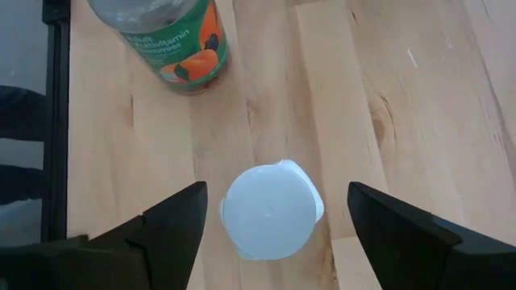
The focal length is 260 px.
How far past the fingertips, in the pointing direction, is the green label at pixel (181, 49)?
roughly 0.069 m
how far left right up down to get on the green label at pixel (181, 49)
left by 0.055 m, then up by 0.055 m
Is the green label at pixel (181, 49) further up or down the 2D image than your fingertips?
up
